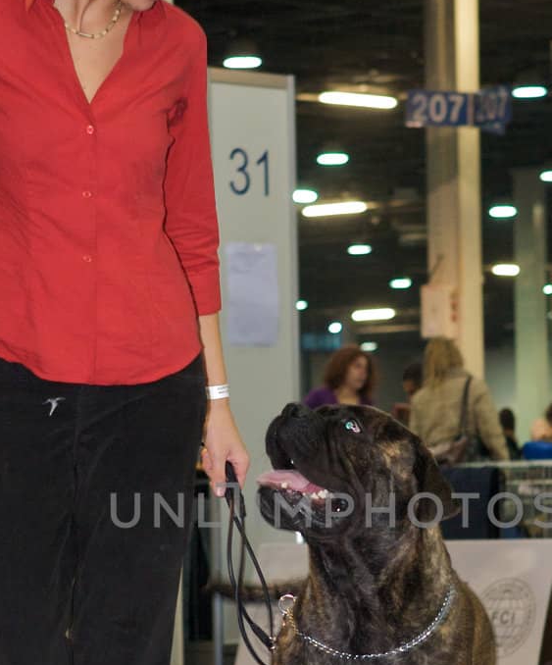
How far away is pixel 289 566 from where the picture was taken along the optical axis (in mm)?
8670

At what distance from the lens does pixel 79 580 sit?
3.00m

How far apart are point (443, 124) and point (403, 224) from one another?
21.8m

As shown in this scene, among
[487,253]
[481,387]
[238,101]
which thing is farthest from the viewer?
[487,253]

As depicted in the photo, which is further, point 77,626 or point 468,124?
point 468,124

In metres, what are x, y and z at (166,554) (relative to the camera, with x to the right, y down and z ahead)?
(-0.16, 0.32, 3.02)

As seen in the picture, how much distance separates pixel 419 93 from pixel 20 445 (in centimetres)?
1212

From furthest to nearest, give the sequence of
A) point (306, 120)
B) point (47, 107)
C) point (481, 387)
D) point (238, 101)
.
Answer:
point (306, 120), point (481, 387), point (238, 101), point (47, 107)

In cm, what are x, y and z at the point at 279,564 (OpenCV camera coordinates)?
(2, 98, 879)

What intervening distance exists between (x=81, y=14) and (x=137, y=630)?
88cm

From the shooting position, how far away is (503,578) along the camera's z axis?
8.83m

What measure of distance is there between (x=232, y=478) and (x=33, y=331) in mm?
511

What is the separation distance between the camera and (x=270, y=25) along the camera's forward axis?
21.6m

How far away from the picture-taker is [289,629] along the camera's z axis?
341 centimetres

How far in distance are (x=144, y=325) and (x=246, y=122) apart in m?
6.63

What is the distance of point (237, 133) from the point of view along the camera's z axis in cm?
951

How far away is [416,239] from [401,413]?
2291 cm

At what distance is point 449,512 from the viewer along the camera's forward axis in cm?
345

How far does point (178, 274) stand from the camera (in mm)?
3112

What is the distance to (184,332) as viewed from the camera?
305 centimetres

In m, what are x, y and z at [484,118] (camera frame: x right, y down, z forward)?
(1.48, -1.52, 14.97)

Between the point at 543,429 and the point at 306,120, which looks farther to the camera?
the point at 306,120

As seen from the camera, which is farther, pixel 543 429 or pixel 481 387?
pixel 543 429
